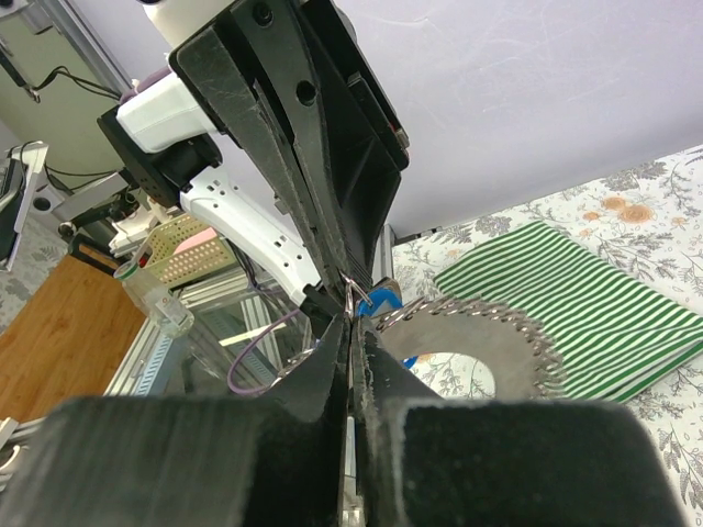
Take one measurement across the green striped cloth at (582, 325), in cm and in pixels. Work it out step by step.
Actual size: about 27.8 cm
Endpoints: (466, 255), (664, 374)
Size in the image = sqrt((664 - 466)^2 + (374 - 255)^2) = 231 px
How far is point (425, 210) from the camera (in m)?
0.814
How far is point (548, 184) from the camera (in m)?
0.770
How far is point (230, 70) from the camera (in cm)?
17.0
